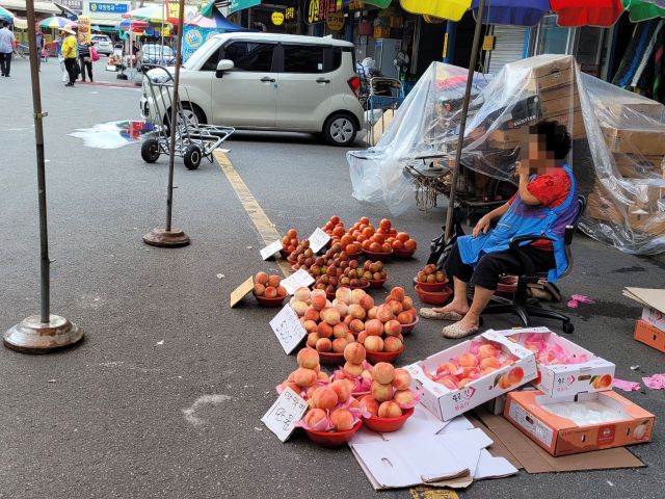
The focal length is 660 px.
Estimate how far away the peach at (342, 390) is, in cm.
322.9
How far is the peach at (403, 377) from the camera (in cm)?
329.9
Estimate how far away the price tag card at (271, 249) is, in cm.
591.0
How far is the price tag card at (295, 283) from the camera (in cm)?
501.6
